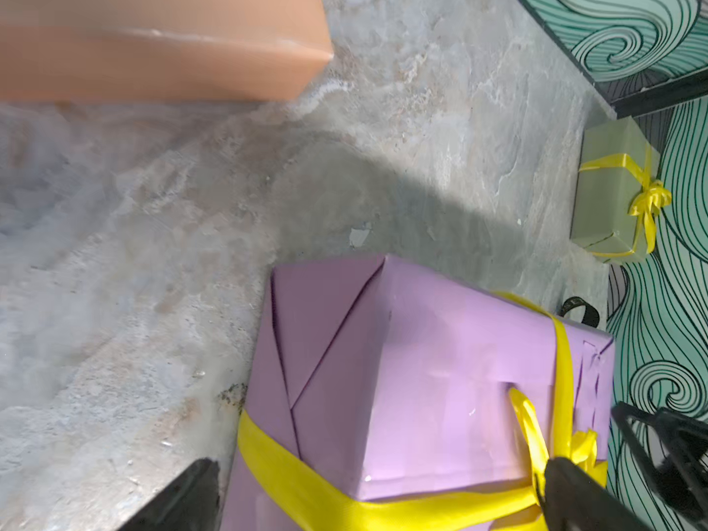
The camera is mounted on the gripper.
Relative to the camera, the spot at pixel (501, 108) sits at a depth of 15.2 inches.
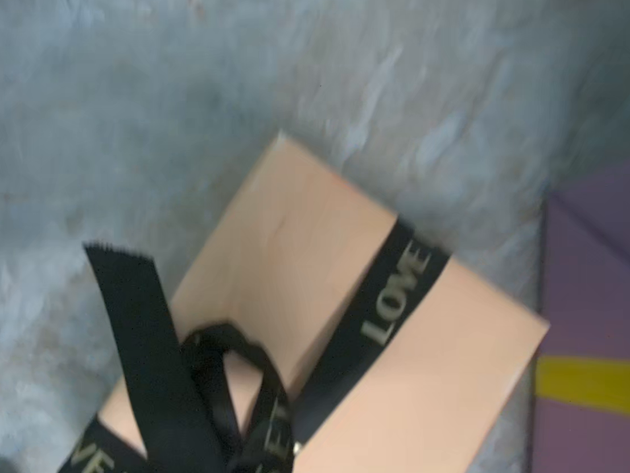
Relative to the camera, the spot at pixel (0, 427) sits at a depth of 6.2 inches.
